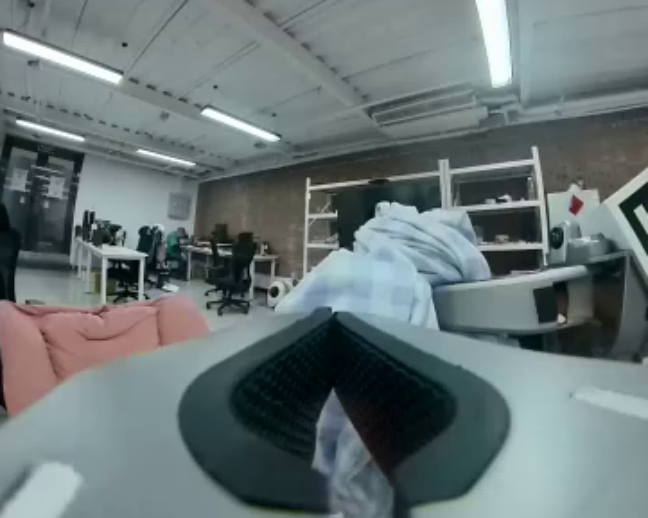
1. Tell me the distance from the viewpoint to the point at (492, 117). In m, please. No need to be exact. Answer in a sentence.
The camera is 2.9 metres from the point at (492, 117).
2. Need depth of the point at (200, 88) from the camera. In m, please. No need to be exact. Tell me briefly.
Roughly 2.9 metres.
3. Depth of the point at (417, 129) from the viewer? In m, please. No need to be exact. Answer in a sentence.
It's about 3.5 metres away.
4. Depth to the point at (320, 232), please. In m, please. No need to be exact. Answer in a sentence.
I'd say 4.4 metres.
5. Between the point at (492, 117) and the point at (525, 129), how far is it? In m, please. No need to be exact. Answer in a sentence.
It comes to 0.5 metres.
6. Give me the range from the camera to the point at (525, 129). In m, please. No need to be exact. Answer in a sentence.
Its depth is about 2.9 metres.
